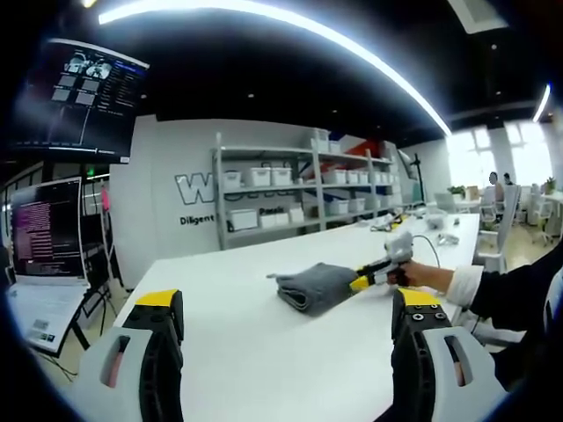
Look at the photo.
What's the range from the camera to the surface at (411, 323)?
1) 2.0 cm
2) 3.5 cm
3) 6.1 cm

3)

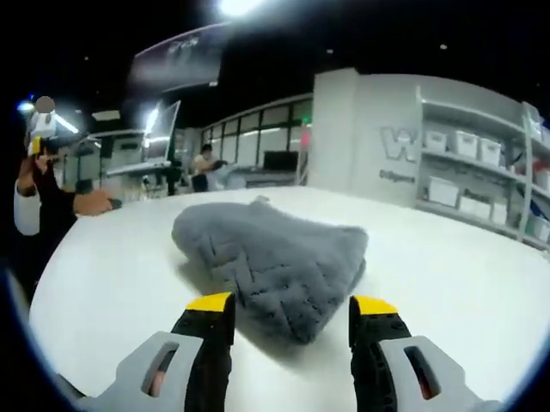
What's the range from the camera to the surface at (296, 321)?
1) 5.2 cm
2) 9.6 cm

2)

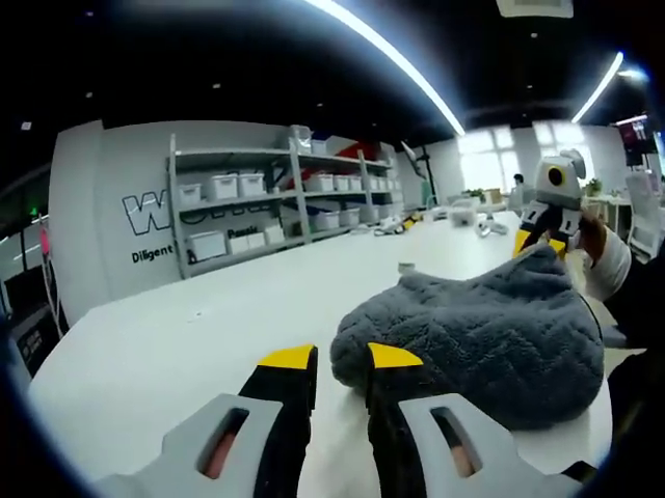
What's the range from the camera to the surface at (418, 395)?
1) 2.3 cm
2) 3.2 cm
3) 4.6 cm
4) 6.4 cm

4)

